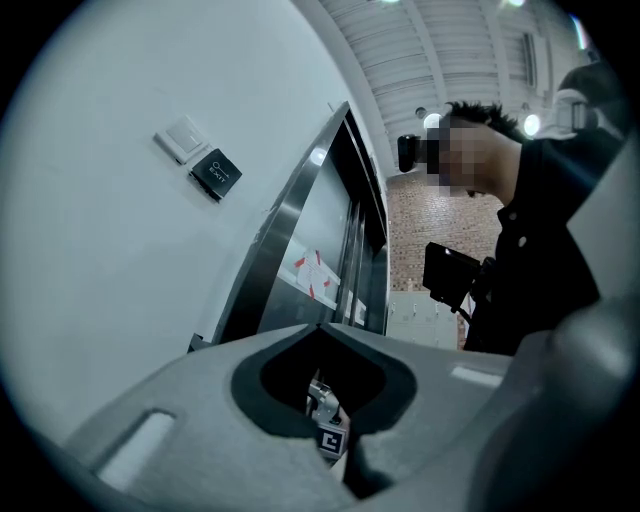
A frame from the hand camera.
From the viewpoint of this photo, the spot at (387,265) is 2.23 m away.
From the viewpoint of this photo, the spot at (306,240) is 0.88 m away.
From the viewpoint of this photo, the spot at (350,243) is 1.40 m away.
